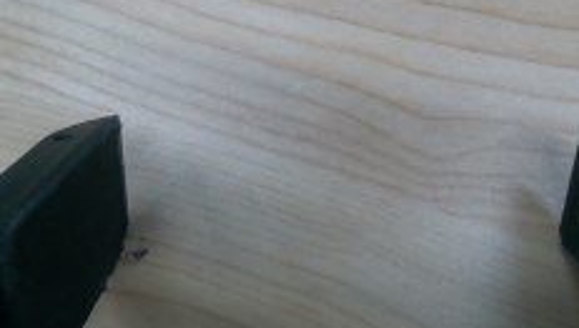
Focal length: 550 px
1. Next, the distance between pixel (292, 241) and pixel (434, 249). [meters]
0.026 meters
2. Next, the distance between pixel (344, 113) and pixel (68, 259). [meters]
0.061 meters
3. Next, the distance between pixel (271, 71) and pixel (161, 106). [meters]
0.024 meters
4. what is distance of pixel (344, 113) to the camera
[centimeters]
11.2 centimeters
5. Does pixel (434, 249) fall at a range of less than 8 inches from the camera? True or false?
true
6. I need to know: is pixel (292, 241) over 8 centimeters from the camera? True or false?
true
